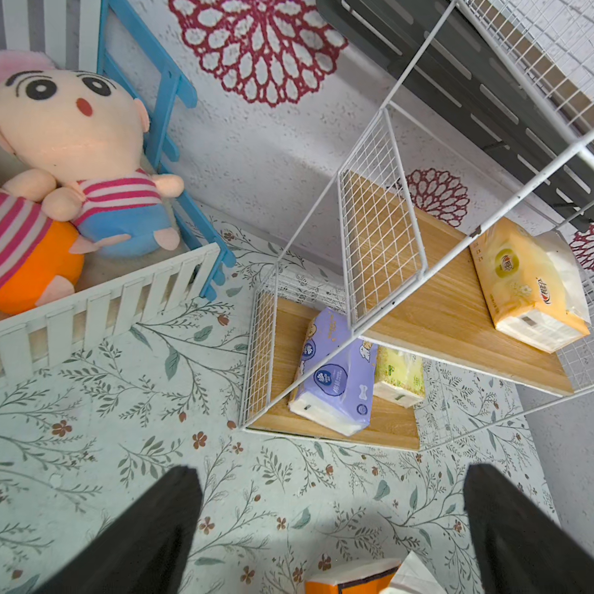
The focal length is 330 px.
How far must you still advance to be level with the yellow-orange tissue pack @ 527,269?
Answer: Moving straight along its axis, the tool tip reaches the level of the yellow-orange tissue pack @ 527,269 after 25.6 centimetres.
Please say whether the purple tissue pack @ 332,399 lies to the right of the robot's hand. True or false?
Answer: false
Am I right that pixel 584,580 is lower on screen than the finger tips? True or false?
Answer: True.
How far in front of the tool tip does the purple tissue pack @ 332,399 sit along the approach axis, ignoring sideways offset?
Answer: Depth-wise, along the approach, the purple tissue pack @ 332,399 lies in front of the fingers by 25.4 centimetres.
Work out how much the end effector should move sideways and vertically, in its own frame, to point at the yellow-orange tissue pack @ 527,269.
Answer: Aligning the claw with the yellow-orange tissue pack @ 527,269 in gripper coordinates takes 19.4 centimetres to the right and 4.6 centimetres down.
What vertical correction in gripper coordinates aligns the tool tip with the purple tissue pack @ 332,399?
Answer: For the arm to point straight at the purple tissue pack @ 332,399, its up/down shift in the tool frame is 21.0 centimetres down.
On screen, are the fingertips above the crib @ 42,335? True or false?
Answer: False.
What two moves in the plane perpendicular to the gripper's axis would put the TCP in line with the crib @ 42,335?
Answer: Aligning the claw with the crib @ 42,335 in the gripper frame takes 25.7 centimetres to the left and 7.1 centimetres down.
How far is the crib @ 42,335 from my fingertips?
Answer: From the fingertips, the distance to the crib @ 42,335 comes to 32.1 centimetres.
